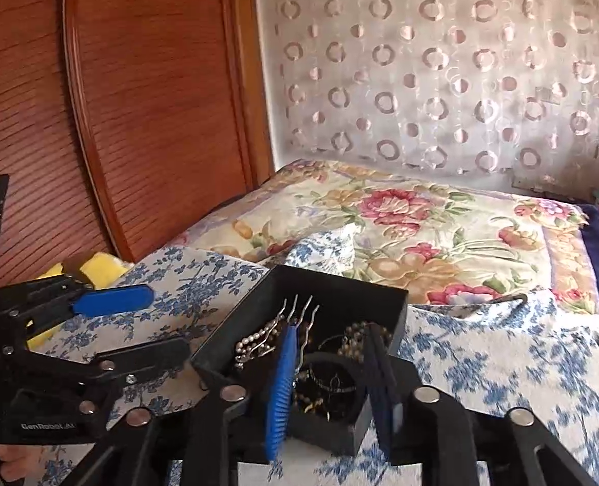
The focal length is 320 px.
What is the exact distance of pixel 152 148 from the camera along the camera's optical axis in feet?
3.14

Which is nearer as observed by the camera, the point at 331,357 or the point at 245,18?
the point at 331,357

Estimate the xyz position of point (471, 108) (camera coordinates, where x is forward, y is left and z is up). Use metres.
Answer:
(1.579, -1.013, 0.832)

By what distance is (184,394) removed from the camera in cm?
24.6

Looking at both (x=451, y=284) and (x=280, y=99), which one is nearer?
(x=451, y=284)

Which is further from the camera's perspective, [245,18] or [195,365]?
[245,18]

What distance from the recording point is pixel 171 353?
6.03 inches

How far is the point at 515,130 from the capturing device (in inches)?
58.67

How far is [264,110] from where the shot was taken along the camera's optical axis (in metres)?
2.21

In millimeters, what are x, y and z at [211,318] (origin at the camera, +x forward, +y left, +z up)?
(330, 97, -81)

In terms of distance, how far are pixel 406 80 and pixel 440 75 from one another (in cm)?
21.5

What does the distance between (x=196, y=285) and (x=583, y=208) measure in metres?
1.41

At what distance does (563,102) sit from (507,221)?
1.12m

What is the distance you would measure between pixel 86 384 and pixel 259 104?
7.574 feet

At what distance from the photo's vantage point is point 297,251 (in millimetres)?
793

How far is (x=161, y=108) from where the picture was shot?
0.95 meters

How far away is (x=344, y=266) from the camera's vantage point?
81.0cm
